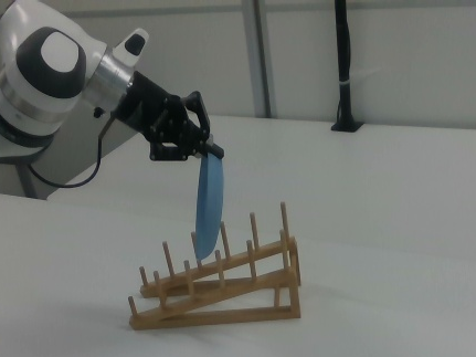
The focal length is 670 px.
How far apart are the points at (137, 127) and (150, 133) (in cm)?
3.4
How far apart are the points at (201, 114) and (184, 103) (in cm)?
2.9
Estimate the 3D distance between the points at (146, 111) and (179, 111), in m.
0.054
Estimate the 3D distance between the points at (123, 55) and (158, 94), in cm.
7.2
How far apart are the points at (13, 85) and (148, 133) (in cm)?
22.9
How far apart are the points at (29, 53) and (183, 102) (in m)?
0.240
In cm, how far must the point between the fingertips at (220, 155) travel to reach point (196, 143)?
4.4
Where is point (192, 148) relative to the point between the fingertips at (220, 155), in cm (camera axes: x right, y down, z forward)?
-4.2, -0.6, -2.4
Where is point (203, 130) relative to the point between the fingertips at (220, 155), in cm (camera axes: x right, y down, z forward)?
-2.3, -3.0, -4.3
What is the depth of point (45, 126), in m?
0.879
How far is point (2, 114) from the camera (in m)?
0.865
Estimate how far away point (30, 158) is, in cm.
93.0
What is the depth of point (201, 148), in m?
1.039
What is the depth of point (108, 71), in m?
0.929
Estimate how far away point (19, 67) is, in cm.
82.7
